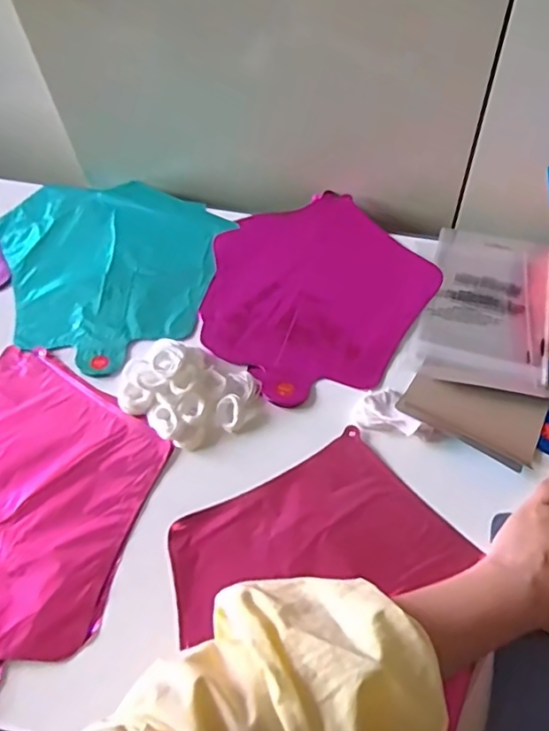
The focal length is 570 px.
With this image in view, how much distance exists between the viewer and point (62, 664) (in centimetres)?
42.6

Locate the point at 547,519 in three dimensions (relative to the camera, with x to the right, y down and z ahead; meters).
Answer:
(0.204, 0.114, 0.419)

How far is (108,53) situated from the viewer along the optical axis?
2.024ft

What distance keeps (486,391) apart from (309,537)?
20.5 cm

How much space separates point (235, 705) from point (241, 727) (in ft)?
0.034

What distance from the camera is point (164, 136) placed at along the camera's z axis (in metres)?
0.720

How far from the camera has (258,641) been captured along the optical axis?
31.0cm

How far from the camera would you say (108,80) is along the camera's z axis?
25.21 inches

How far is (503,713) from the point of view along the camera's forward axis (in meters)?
0.381

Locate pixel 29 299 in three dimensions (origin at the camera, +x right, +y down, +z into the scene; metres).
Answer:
(-0.239, -0.069, 0.595)

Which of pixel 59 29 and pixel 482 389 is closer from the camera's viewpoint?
pixel 482 389

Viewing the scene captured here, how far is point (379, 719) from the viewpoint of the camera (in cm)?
29.1

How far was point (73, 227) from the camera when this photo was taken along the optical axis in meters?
0.653

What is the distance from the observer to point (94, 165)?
705mm

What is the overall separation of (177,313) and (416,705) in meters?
0.390

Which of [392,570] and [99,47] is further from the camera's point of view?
[99,47]

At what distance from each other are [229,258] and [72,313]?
0.162 metres

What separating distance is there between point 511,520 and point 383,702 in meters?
0.196

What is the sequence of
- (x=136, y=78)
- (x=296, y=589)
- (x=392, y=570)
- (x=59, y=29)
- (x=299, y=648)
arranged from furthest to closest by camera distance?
(x=136, y=78), (x=59, y=29), (x=392, y=570), (x=296, y=589), (x=299, y=648)

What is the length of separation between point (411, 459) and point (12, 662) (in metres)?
0.309

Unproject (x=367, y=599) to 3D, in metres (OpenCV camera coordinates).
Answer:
(0.054, 0.129, 0.331)

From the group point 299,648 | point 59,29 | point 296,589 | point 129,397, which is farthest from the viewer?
point 59,29

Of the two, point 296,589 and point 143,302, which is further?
point 143,302
